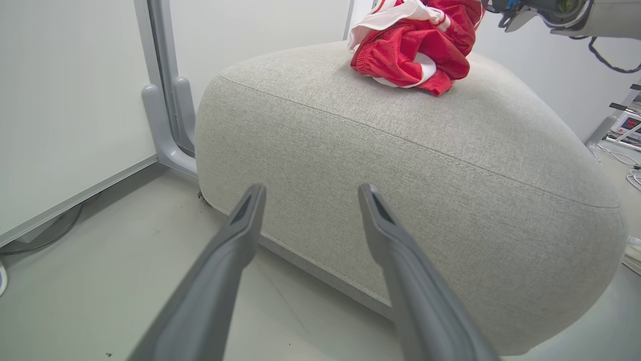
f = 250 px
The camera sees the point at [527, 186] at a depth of 22.1 centimeters.
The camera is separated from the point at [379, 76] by 30.7 centimeters.
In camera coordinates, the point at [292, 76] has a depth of 32.0 centimeters.
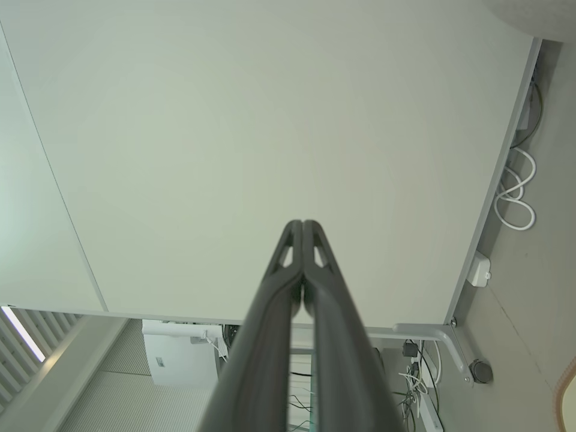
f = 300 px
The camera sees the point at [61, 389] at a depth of 240.6 centimeters.
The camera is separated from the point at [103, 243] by 91.4 centimeters.
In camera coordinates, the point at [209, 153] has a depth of 74.1 centimeters.
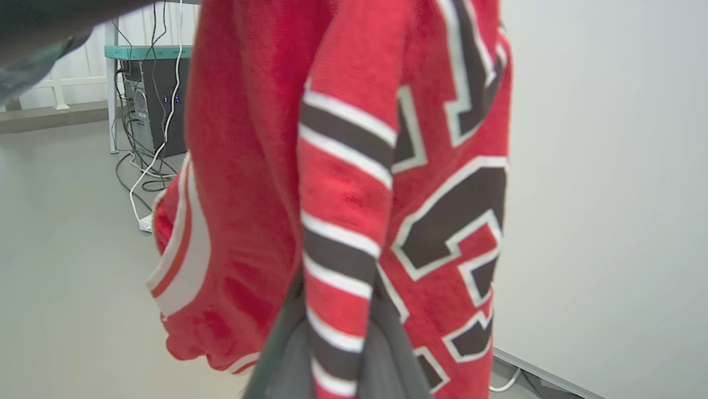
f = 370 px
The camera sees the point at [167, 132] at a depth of 171.2 centimeters.
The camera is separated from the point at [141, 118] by 162.9 centimeters.
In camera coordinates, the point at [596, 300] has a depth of 60.4 centimeters.
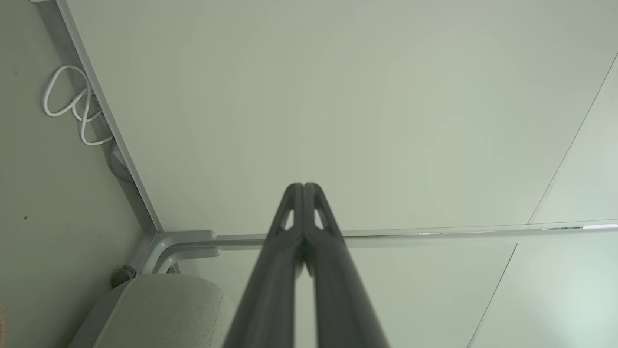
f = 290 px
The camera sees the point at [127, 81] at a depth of 64.1 centimeters.
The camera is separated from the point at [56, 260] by 59.2 centimeters.
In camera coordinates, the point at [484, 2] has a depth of 55.8 centimeters.
